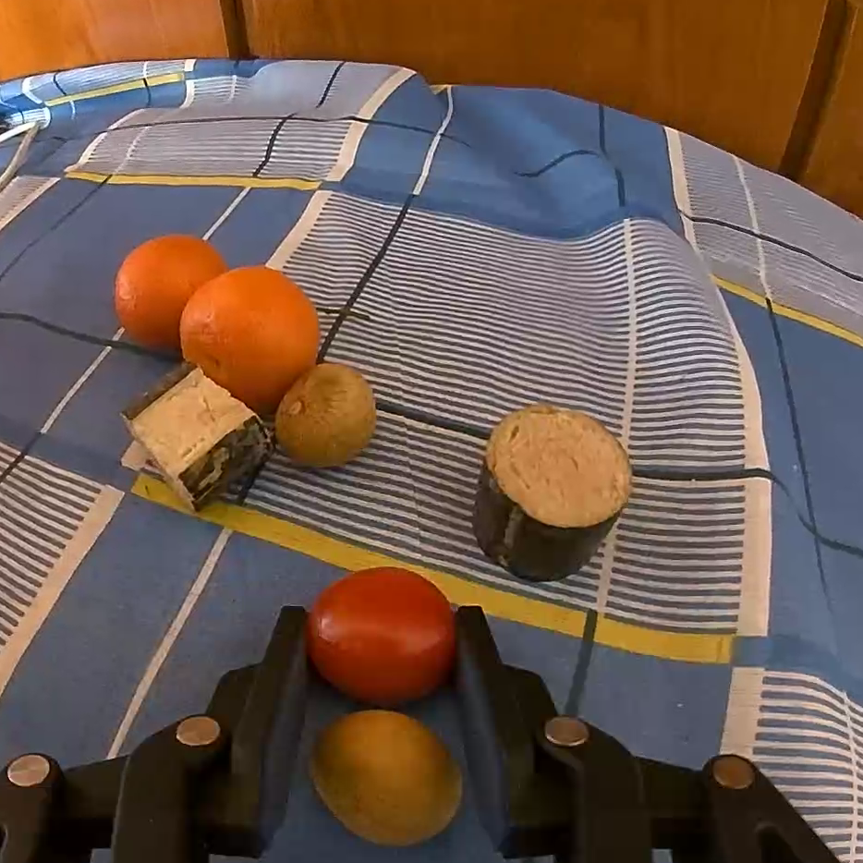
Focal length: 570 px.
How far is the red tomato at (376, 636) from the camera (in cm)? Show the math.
Physical span ≈ 2.9 cm
Endpoints: (309, 636), (454, 636)
Span in the image = 454 − 309 = 145 px
Depth = focal length × physical span / span in the image = 570 × 2.9 / 145 = 11.4 cm
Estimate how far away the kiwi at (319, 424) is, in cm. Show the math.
Physical span ≈ 2.7 cm
Endpoints: (288, 456), (364, 379)
Span in the image = √((364 − 288)² + (456 − 379)²) = 108 px
Depth = focal length × physical span / span in the image = 570 × 2.7 / 108 = 14.2 cm
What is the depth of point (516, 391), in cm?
16.7
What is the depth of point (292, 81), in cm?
29.0
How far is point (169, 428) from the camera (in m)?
0.128
